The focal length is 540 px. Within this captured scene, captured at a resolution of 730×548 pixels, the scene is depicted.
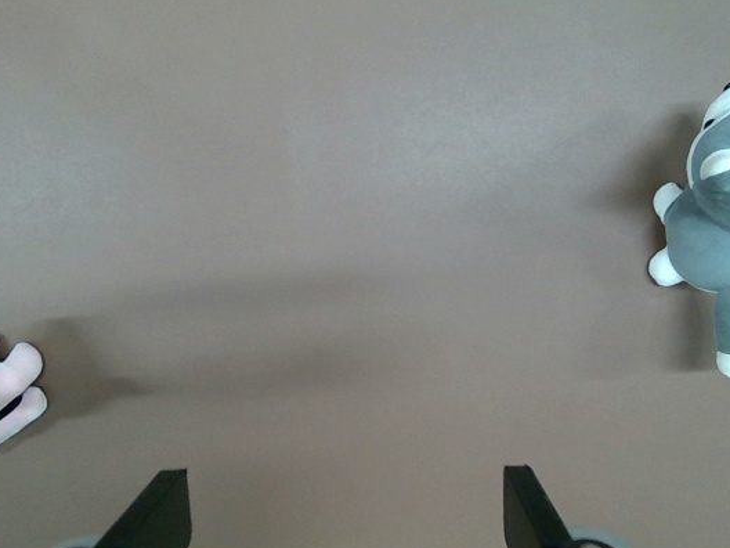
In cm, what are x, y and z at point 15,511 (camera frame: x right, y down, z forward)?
(-43.1, 29.3, 66.6)

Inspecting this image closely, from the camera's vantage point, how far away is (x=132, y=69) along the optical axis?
58.6cm

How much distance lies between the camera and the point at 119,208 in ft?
1.992

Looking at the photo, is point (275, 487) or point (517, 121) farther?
point (275, 487)

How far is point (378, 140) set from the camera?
58.4cm

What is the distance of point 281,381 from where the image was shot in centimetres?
62.6

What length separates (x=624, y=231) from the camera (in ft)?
1.916

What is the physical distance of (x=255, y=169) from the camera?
59.5 cm

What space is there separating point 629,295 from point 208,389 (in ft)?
1.633

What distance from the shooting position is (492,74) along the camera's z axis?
1.863 ft

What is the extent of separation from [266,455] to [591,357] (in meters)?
0.399

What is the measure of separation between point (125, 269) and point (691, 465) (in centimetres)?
70.2

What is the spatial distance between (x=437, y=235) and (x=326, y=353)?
185 mm

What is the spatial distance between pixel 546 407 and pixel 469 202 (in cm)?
25.5

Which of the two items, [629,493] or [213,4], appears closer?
[213,4]

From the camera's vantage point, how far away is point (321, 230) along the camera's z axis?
1.971 feet

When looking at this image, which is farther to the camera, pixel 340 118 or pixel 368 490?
pixel 368 490

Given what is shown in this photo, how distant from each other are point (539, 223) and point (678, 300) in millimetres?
183

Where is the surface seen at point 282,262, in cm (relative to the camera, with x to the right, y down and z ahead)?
(-9.2, -1.3, 60.7)

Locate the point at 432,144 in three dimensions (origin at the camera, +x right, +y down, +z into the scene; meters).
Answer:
(0.073, -0.141, 0.582)

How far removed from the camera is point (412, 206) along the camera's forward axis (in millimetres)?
592
